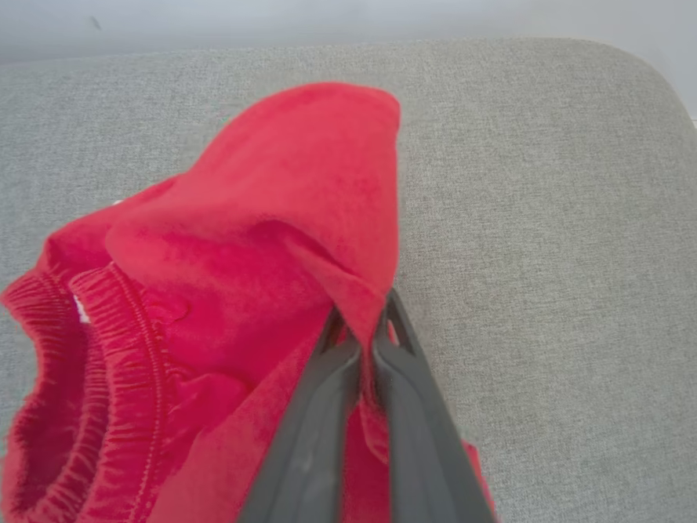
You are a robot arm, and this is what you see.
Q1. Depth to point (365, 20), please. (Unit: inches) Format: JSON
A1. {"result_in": 12.8}

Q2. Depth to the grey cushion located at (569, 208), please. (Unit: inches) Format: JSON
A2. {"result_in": 8.4}

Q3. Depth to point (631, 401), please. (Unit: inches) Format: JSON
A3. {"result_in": 7.2}

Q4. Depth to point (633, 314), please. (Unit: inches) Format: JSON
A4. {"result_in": 7.7}

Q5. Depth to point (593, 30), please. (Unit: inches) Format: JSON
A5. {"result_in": 12.9}

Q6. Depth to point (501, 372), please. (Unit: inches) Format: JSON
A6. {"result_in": 7.3}

